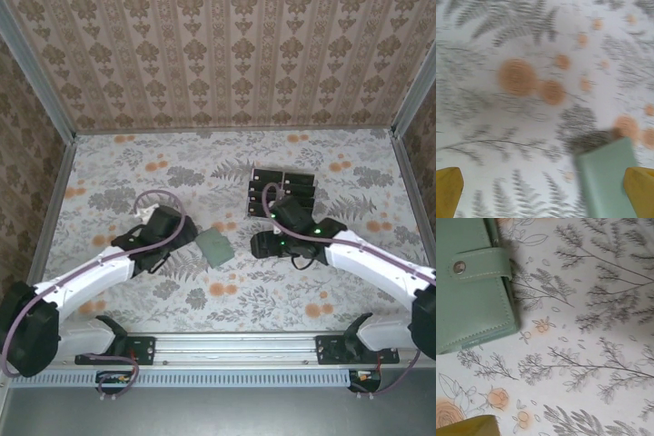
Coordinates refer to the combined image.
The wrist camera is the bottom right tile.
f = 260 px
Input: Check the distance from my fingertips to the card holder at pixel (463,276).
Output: 154 millimeters.
